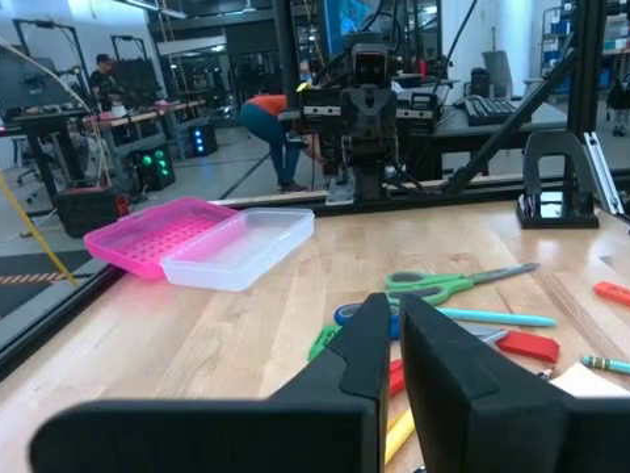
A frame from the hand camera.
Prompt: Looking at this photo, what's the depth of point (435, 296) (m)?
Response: 0.44 m

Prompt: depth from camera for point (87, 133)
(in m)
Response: 4.33 m

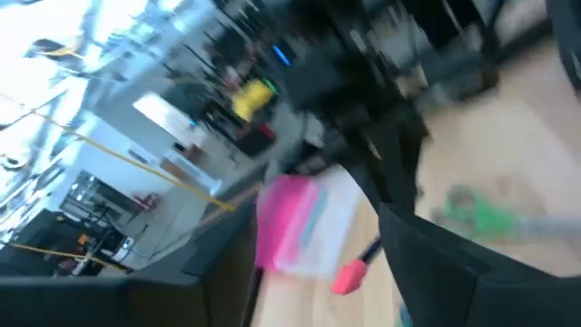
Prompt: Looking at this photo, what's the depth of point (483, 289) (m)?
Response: 0.06 m

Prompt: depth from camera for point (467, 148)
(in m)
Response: 0.43 m

